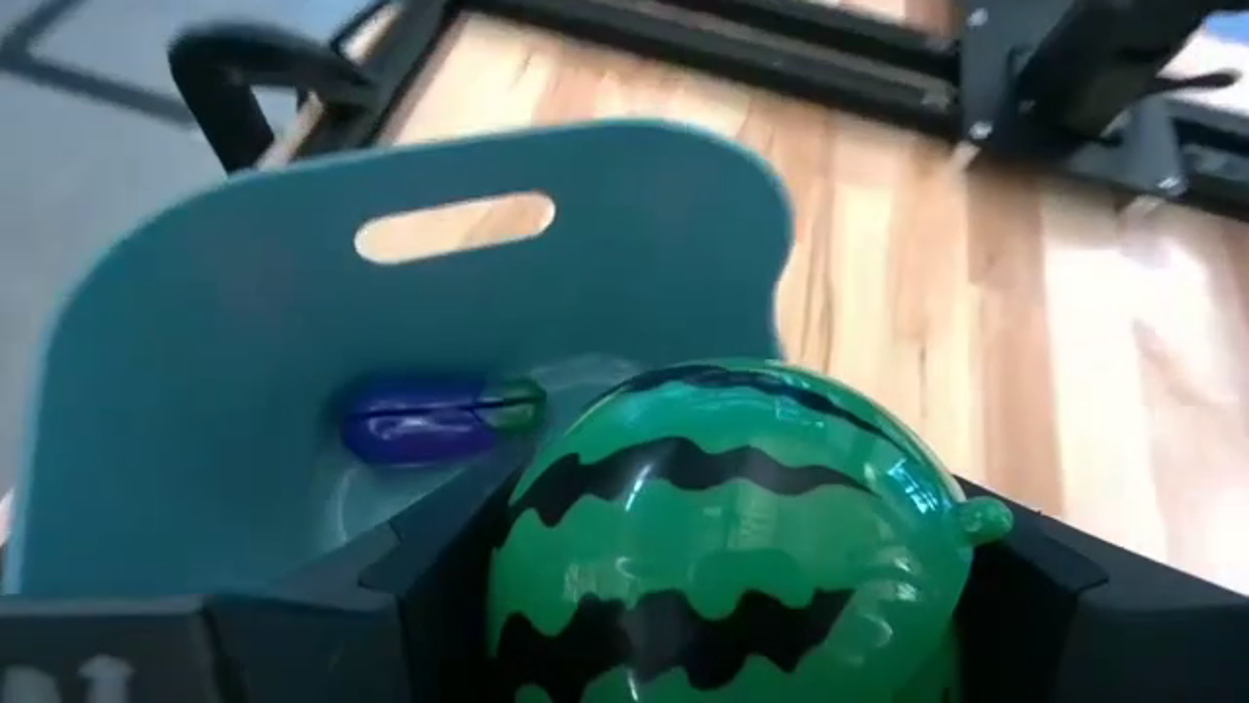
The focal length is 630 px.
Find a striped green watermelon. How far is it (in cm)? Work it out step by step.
Position in the image: (726, 528)
Edge pixels: (508, 531), (1009, 531)
Span in pixels = 1009 - 508 = 501 px
Actual span ~ 5.6 cm
Depth = focal length * actual span / span in pixels = 630 * 5.6 / 501 = 7.0 cm
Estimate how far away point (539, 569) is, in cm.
6.8
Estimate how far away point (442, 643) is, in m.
0.069
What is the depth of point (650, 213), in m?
0.207
